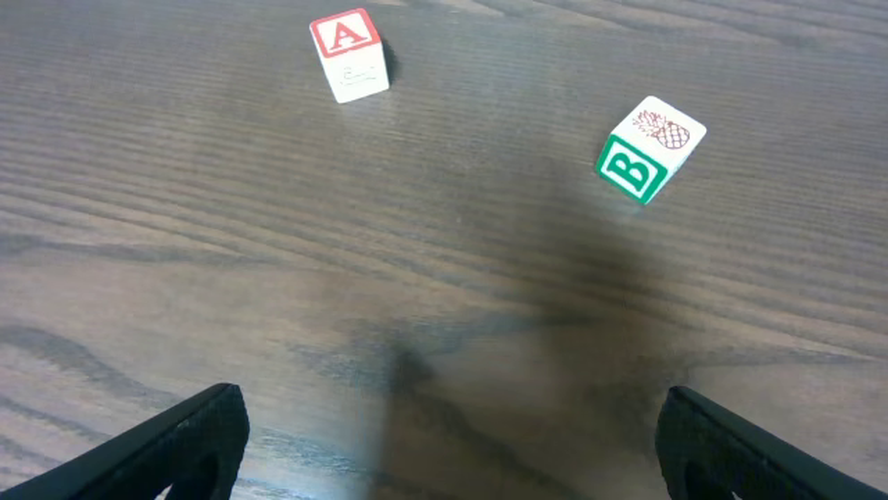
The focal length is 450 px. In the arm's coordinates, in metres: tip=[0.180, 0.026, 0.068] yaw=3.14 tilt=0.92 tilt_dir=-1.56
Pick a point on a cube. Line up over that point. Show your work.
Cube: at (658, 134)
Where the gripper would land: (448, 439)
Offset right in the image ≈ 0.090 m
Offset up in the image ≈ 0.119 m
Image right, in the arm's axes = (cos(yaw), sin(yaw)) = (cos(3.14), sin(3.14)) = (-1.000, 0.002)
Image up, in the arm's axes = (-sin(yaw), cos(yaw)) = (-0.002, -1.000)
Move = offset right × image right + offset up × image up = 0.090 × (-1.000, 0.002) + 0.119 × (-0.002, -1.000) = (-0.090, -0.119) m
Goal = tip + move = (0.180, 0.026) + (-0.090, -0.119) = (0.090, -0.093) m
Length of the move = √((-0.090)² + (-0.119)²) = 0.149 m
Lined up before the move (within 0.02 m)? 0.149 ≥ 0.02, so no
